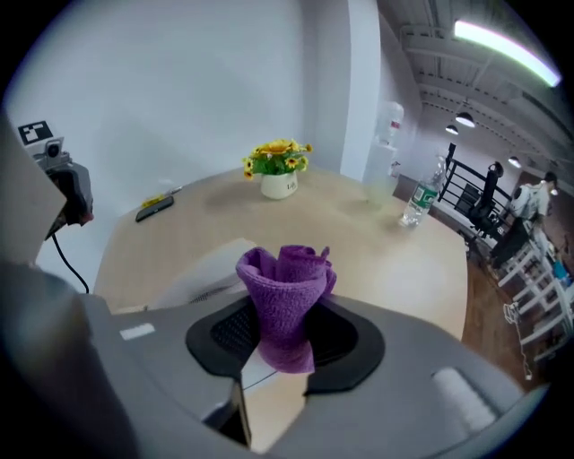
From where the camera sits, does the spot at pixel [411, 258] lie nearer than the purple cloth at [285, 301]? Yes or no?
no
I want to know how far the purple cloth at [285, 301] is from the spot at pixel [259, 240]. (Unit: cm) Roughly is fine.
23 cm
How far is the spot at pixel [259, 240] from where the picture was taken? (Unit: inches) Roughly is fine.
11 in
